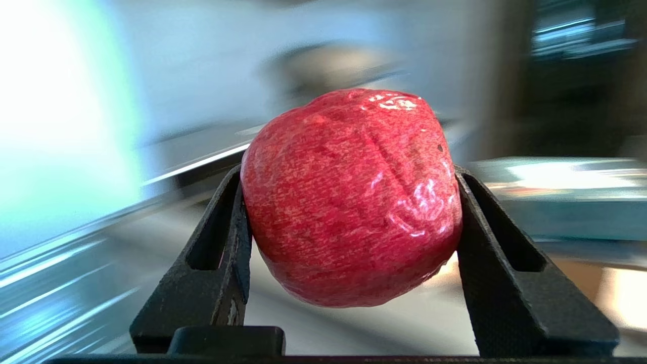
Query: Depth of the surface at (616, 201) from the viewer (cm)? Reply in plain English.
Result: 54 centimetres from the camera.
Query: Depth of the surface at (344, 80) from the viewer (cm)? Reply in plain English.
Result: 140 centimetres from the camera.
Query: Depth of the surface at (592, 227) from the viewer (cm)? Reply in plain English.
Result: 56 centimetres from the camera.
Query: distance from the surface at (592, 227) to the surface at (344, 80) (cm)? Reply in plain English.
Result: That's roughly 105 centimetres.
